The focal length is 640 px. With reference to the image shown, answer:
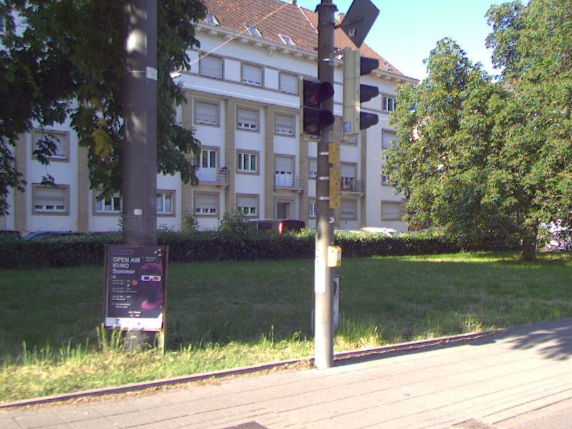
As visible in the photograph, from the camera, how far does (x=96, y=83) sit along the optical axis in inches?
375

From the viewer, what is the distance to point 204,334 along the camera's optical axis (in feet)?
25.1

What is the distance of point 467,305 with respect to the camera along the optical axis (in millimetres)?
11110

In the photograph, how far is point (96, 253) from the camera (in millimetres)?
21687

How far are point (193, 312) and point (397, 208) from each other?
165 ft

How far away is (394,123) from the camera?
30.8 meters

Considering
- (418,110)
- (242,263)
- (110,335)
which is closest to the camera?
(110,335)

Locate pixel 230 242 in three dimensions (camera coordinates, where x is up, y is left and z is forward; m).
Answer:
(-1.10, 2.21, 25.42)

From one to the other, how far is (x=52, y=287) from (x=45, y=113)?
3992 millimetres

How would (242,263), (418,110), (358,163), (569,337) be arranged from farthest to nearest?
(358,163)
(418,110)
(242,263)
(569,337)

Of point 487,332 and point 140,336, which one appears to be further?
point 487,332

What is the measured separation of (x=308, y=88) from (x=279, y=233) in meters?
20.2

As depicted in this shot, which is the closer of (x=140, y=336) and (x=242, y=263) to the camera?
(x=140, y=336)

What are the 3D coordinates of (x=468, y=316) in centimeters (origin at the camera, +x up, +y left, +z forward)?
(-141, -263, 921)

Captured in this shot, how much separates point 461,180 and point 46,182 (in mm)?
17028

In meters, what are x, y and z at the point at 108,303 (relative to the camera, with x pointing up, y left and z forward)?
(-0.91, 1.88, 6.76)

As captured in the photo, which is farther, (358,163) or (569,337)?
(358,163)

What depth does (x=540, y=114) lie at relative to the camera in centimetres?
2941

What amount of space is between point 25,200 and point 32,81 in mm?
26642

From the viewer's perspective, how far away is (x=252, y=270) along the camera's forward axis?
19293 mm

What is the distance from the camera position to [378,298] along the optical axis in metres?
11.4

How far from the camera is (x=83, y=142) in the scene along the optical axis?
899 cm

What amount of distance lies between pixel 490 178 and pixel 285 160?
1056 inches
